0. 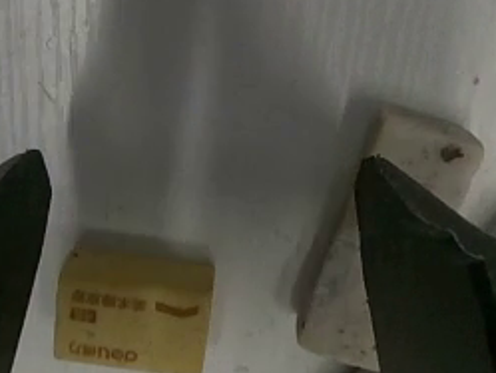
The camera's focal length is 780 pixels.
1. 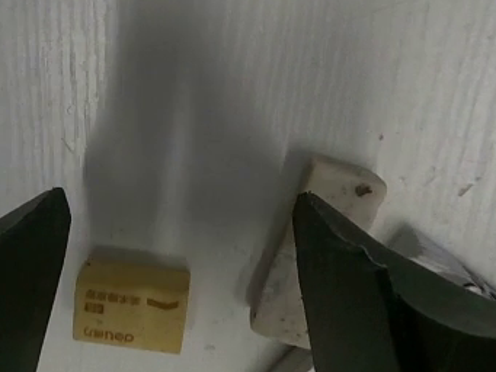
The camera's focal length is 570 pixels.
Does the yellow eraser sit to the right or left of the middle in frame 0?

left

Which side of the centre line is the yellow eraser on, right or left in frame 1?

left

